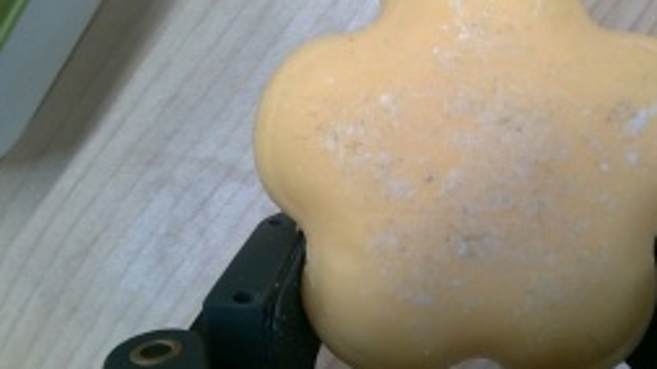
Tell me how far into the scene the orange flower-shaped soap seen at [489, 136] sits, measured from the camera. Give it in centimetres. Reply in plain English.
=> In camera coordinates, the orange flower-shaped soap seen at [489, 136] has a depth of 7.1 centimetres.
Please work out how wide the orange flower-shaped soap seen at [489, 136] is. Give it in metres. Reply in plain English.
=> A grasp on the orange flower-shaped soap seen at [489, 136] requires a jaw opening of about 0.059 metres.
